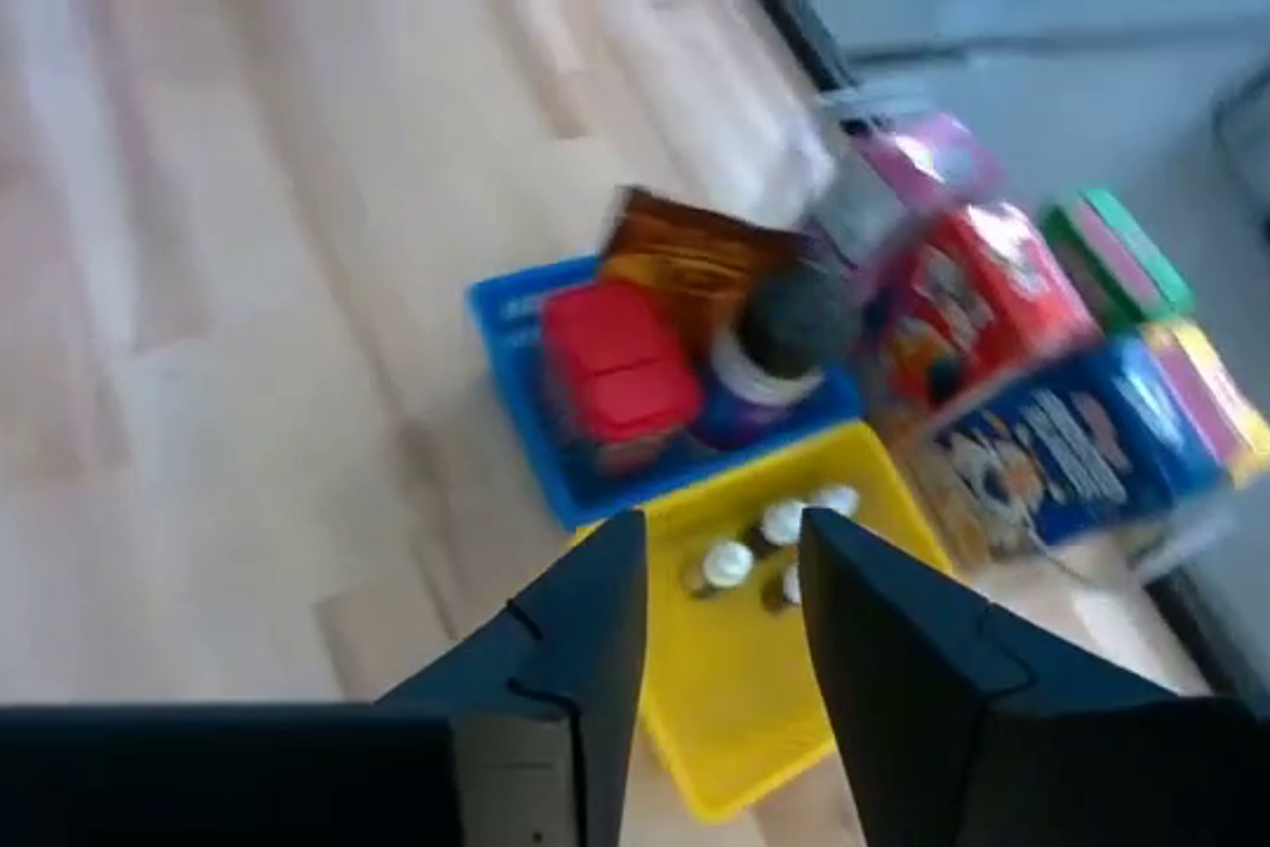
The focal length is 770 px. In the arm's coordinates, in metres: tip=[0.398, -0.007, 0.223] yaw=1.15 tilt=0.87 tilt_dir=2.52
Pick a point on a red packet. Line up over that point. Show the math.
Red packet: pixel (619, 375)
Going straight down, the gripper lands at: (557, 729)
Gap right in the picture ≈ 0.006 m
Gap up in the picture ≈ 0.117 m
Picture right, in the arm's axes = (cos(yaw), sin(yaw)) = (cos(1.15), sin(1.15)) = (0.408, 0.913)
Picture up, in the arm's axes = (-sin(yaw), cos(yaw)) = (-0.913, 0.408)
Move = gap right × picture right + gap up × picture up = 0.006 × (0.408, 0.913) + 0.117 × (-0.913, 0.408) = (-0.104, 0.053) m
Goal = tip + move = (0.398, -0.007) + (-0.104, 0.053) = (0.294, 0.046) m
Length of the move = √((-0.104)² + 0.053²) = 0.117 m
Lined up before the move (within 0.02 m)? 0.117 ≥ 0.02, so no
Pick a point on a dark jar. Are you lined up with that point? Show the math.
Dark jar: pixel (789, 318)
Going straight down, the gripper lands at: (557, 729)
Gap right in the picture ≈ 0.066 m
Gap up in the picture ≈ 0.136 m
Picture right, in the arm's axes = (cos(yaw), sin(yaw)) = (cos(1.15), sin(1.15)) = (0.408, 0.913)
Picture up, in the arm's axes = (-sin(yaw), cos(yaw)) = (-0.913, 0.408)
Move = gap right × picture right + gap up × picture up = 0.066 × (0.408, 0.913) + 0.136 × (-0.913, 0.408) = (-0.097, 0.116) m
Goal = tip + move = (0.398, -0.007) + (-0.097, 0.116) = (0.301, 0.109) m
Length of the move = √((-0.097)² + 0.116²) = 0.151 m
Lined up (within 0.02 m)? 0.151 ≥ 0.02, so no
